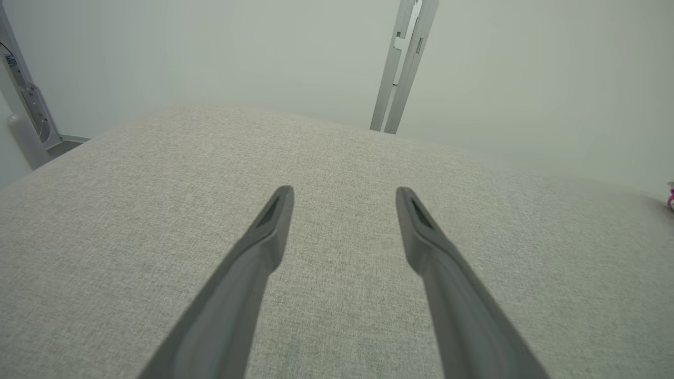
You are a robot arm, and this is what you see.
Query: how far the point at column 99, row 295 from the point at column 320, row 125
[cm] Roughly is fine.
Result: 34
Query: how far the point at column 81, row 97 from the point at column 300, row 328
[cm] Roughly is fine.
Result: 101
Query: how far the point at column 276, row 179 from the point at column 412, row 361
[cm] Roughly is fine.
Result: 20
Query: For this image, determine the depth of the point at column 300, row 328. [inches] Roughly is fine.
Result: 6
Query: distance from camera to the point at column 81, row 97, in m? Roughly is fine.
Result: 0.74
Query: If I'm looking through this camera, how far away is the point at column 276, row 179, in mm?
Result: 278
